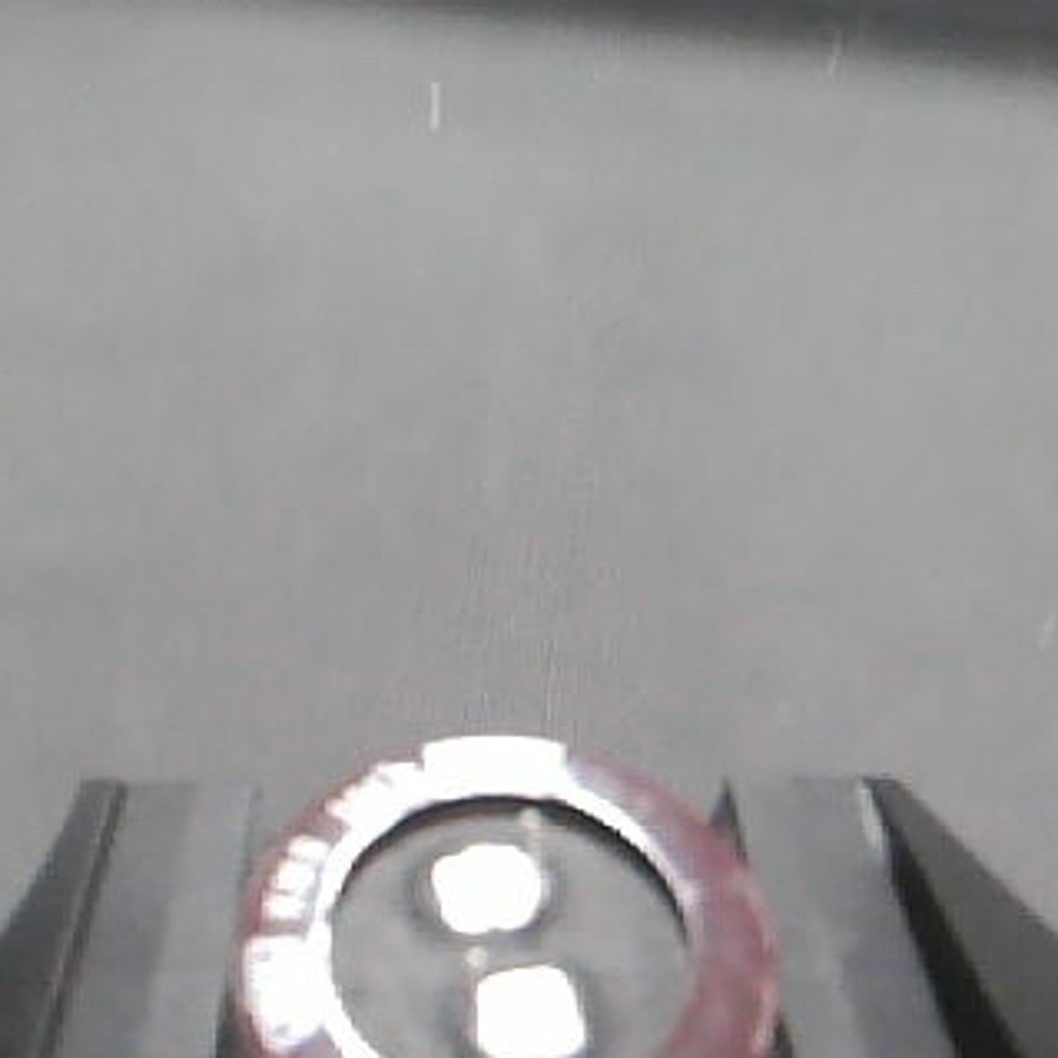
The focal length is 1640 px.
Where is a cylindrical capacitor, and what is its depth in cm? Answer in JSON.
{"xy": [505, 956], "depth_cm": 9.0}
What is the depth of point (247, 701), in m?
0.495
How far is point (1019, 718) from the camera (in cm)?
51.6
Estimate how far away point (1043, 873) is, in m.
0.472
